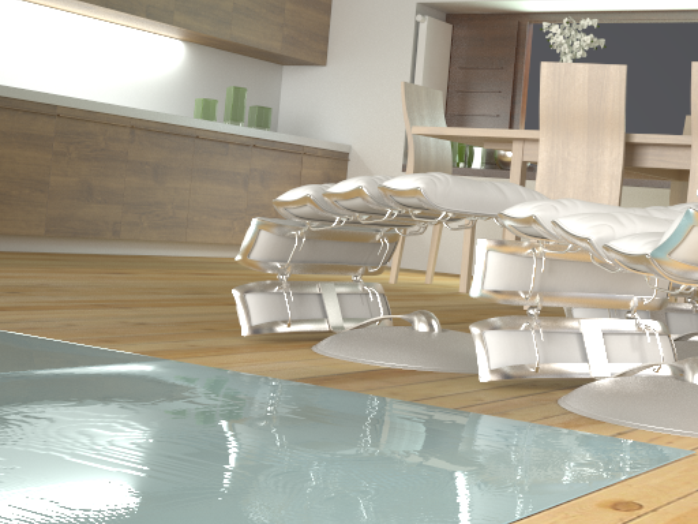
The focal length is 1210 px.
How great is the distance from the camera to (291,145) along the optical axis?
7795mm

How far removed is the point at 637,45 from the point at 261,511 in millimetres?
6752

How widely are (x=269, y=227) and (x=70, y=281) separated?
1.72 m

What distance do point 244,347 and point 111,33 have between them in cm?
487

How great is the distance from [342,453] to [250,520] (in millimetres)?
397

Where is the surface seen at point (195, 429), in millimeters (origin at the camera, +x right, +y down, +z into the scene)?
(-218, 238, 1782)

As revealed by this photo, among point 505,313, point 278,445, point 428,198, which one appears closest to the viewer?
point 278,445

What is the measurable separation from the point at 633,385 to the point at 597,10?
582 centimetres

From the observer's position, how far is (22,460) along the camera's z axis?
150 cm

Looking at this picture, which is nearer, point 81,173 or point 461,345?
point 461,345

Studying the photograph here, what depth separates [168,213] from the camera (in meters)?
6.94

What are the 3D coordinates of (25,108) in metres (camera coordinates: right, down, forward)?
(-1.58, -0.76, 6.05)

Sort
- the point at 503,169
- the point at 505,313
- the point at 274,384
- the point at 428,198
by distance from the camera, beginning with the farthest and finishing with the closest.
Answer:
1. the point at 503,169
2. the point at 505,313
3. the point at 428,198
4. the point at 274,384

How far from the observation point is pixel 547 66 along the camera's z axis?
484 cm

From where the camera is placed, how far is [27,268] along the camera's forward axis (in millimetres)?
5018

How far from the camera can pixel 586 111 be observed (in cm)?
481

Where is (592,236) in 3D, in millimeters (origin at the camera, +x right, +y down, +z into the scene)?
(444, -45, 2178)

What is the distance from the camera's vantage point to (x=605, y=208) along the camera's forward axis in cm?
243

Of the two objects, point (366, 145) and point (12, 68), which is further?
point (366, 145)

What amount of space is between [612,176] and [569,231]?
268 cm

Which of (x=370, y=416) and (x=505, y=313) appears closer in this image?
(x=370, y=416)

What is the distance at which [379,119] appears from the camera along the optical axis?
8.19m

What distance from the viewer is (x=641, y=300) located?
266 centimetres
